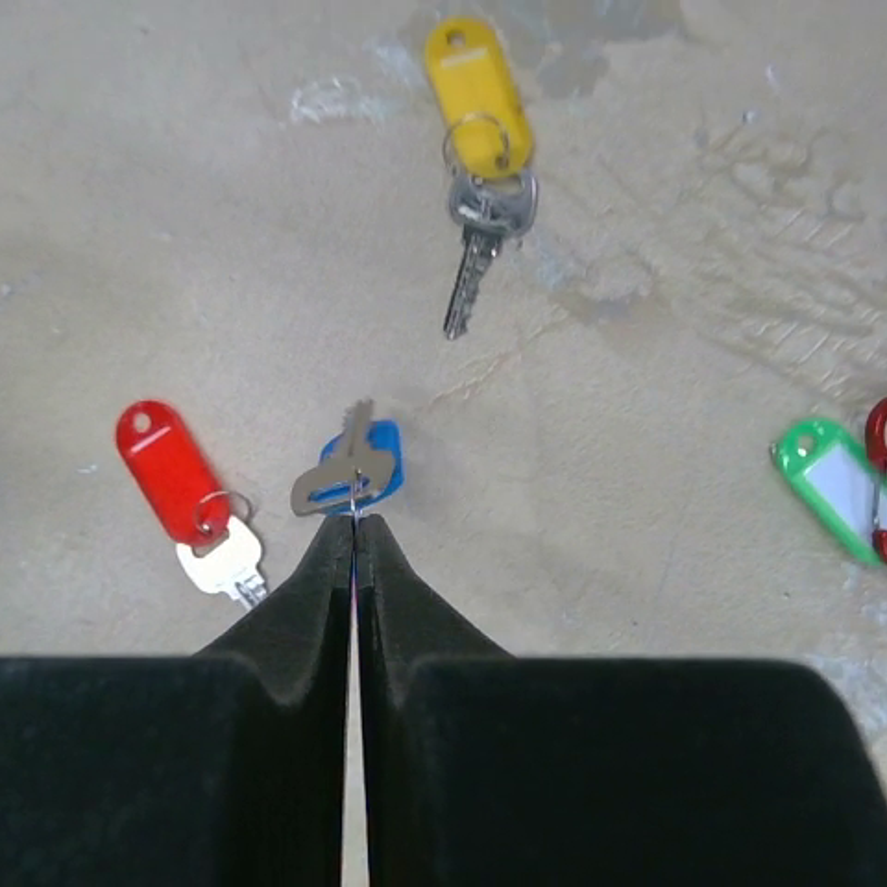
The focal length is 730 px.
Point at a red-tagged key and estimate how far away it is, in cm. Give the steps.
Location: (165, 461)
Edge pixels: (131, 405), (213, 540)
Span in pixels = sqrt((213 - 131)**2 + (540 - 405)**2) = 158 px
Actual span ~ 4.9 cm
Distance = focal length * actual span / span in pixels = 730 * 4.9 / 158 = 22.6 cm
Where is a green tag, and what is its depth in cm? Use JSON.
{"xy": [821, 461], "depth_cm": 20.7}
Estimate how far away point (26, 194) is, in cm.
22.5
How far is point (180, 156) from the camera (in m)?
0.22
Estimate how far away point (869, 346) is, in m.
0.21
